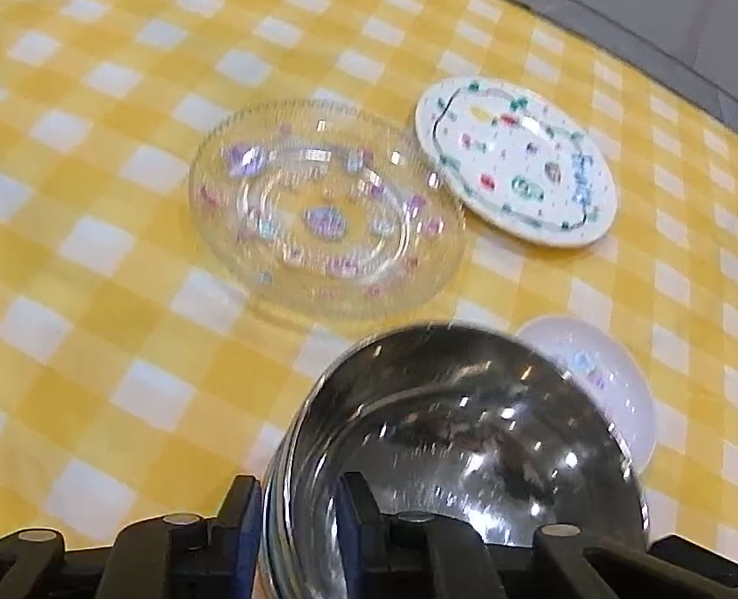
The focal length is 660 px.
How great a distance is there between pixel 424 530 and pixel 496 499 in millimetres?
100

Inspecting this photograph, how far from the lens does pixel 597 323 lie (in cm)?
35.5

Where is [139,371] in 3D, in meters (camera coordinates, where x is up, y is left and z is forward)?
(-0.029, 0.094, 0.260)

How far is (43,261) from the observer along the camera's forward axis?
27.2 cm

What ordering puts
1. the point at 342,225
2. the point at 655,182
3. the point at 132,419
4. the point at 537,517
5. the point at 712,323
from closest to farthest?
1. the point at 537,517
2. the point at 132,419
3. the point at 342,225
4. the point at 712,323
5. the point at 655,182

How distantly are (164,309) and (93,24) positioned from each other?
220mm

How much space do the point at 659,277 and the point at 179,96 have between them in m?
0.31

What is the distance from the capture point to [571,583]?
79 millimetres

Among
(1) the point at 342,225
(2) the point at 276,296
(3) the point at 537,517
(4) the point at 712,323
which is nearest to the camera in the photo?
(3) the point at 537,517

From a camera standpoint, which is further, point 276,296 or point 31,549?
point 276,296

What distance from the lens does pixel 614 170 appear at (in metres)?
0.44

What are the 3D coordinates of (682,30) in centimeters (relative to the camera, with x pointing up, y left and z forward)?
(68.1, -80.3, 145.1)

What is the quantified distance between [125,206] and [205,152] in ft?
0.18

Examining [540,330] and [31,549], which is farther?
[540,330]

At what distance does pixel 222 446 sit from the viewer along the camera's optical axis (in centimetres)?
25.4

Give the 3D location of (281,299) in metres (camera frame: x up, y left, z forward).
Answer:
(0.000, 0.040, 0.300)

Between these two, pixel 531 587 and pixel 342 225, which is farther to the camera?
pixel 342 225

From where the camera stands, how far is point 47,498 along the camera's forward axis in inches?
8.65

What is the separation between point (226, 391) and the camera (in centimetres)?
26.7

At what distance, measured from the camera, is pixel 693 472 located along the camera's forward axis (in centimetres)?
32.2

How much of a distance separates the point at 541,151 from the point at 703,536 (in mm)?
255

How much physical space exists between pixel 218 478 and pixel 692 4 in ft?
5.41

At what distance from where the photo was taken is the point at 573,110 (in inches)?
18.53
